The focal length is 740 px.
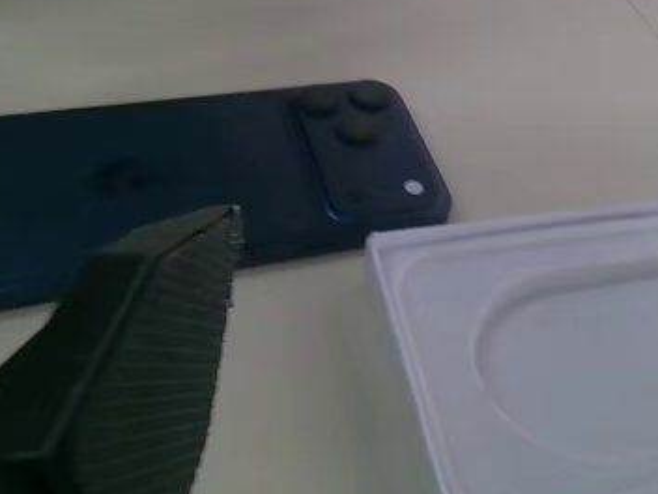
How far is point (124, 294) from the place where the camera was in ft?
0.239

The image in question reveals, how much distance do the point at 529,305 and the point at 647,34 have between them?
0.578ft

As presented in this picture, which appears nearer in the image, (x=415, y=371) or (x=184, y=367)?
(x=184, y=367)

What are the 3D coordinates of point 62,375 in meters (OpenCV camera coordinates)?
(-0.022, 0.010, 0.065)

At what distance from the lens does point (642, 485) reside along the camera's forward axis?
0.180 meters

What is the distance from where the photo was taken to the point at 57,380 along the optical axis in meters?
0.065

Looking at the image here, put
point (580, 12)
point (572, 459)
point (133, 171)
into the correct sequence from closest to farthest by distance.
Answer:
point (572, 459), point (133, 171), point (580, 12)

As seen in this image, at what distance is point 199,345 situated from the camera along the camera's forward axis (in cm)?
8.6

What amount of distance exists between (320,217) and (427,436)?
80 millimetres

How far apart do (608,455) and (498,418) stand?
0.097 feet

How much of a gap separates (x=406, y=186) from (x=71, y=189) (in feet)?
0.345

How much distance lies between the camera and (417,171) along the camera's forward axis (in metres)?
0.249

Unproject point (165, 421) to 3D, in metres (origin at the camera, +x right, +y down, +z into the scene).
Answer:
(-0.016, 0.017, 0.076)

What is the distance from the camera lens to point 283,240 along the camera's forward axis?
8.99 inches

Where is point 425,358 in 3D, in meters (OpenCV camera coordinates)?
(0.026, 0.030, 0.201)

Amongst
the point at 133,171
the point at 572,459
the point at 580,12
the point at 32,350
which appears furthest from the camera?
the point at 580,12

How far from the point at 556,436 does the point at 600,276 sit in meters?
0.059

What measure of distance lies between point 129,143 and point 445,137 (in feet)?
0.362

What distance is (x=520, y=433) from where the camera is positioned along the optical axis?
0.188 metres

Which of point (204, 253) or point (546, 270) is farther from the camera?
point (546, 270)

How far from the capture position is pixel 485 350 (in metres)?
0.205

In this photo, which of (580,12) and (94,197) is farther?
(580,12)

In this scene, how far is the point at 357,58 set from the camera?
0.298 metres
